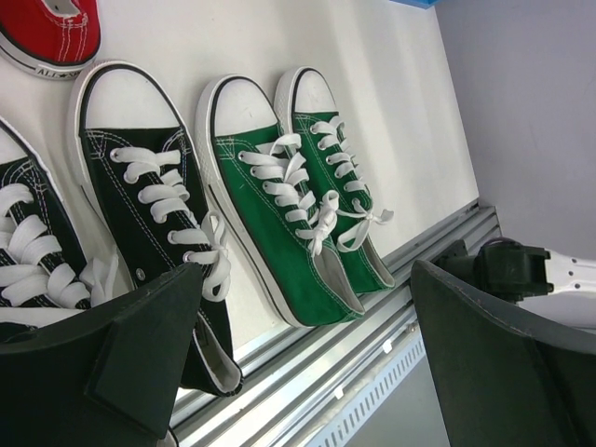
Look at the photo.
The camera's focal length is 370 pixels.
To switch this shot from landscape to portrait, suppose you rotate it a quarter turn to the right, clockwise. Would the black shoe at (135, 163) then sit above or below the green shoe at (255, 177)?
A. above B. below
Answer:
A.
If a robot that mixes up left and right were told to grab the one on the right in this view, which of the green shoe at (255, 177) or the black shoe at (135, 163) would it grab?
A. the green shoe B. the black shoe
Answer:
B.
